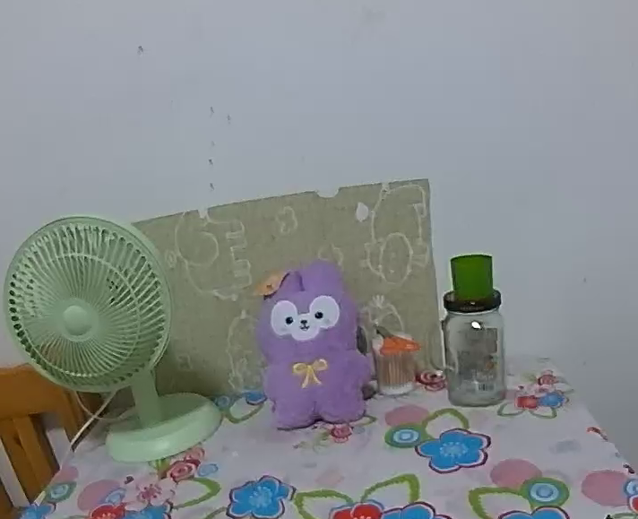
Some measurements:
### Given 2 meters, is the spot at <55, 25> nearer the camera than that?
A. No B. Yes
B.

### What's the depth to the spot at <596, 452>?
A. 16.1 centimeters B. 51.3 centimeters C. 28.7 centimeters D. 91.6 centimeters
B.

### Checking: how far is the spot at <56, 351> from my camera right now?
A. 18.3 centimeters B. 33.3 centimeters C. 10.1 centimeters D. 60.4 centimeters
D.

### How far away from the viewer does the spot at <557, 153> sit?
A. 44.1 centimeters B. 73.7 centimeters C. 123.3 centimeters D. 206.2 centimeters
B.

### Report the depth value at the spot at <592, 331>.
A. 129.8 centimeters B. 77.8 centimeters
B.

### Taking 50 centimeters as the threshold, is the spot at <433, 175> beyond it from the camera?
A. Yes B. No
A.

